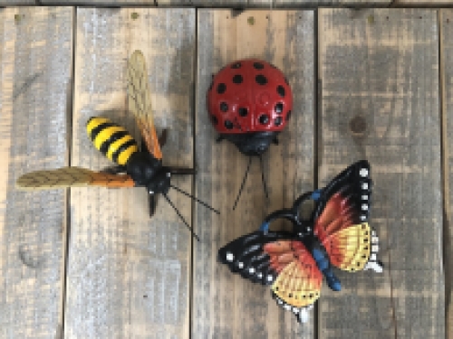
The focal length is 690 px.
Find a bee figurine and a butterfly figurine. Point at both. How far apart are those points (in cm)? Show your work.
Bee figurine: at (123, 152), depth ≈ 56.0 cm
Butterfly figurine: at (311, 243), depth ≈ 54.4 cm
Gap in the image plane ≈ 16.6 cm
Depth gap = 56.0 - 54.4 = 1.6 cm
Distance = √(gap in the image plane² + depth gap²) = √(16.6² + 1.6²) = 16.7 cm
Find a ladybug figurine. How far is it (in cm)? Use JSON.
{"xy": [249, 106], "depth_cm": 53.7}
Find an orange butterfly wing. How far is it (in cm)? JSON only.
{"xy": [348, 221], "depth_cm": 54.8}
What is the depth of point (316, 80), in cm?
59.6
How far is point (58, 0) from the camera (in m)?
0.60
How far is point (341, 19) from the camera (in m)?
0.60
